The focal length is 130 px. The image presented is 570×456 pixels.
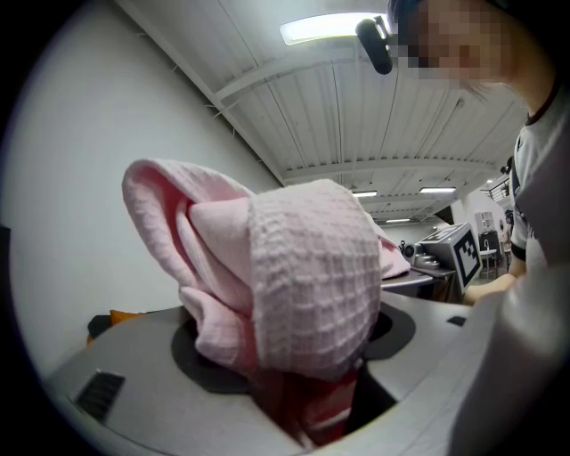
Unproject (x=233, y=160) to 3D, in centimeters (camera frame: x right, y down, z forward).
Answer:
(-70.7, -85.9, 159.5)

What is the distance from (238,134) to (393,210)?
4.583m

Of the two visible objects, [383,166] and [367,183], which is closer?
[383,166]

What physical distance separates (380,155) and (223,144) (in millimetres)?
2502

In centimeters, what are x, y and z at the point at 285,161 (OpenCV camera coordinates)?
(-4.3, -121.0, 237.6)

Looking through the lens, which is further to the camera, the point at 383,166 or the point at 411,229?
the point at 411,229

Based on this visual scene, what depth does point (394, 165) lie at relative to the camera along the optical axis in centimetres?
188.8

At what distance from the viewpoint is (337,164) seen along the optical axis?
229.0cm

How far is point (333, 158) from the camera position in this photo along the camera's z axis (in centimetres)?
222.0

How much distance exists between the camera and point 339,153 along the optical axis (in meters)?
2.064

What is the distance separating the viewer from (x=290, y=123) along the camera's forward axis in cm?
156.4

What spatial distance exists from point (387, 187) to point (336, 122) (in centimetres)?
240.2

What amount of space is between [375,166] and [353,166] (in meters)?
0.406

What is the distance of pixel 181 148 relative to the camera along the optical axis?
3.040ft

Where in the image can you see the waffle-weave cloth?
[294,286]

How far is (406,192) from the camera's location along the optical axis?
2.979 metres

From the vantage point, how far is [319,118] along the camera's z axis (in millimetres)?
1466

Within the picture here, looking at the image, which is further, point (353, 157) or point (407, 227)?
point (407, 227)
